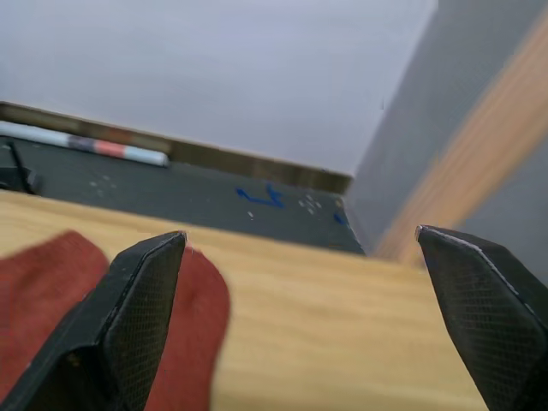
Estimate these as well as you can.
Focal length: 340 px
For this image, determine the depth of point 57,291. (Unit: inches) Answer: 8.6 inches
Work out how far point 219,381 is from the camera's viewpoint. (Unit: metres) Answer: 0.199 metres
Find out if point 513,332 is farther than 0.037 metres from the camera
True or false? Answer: true
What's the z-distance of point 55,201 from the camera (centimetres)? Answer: 26.3 centimetres
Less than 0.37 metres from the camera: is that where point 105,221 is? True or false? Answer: true
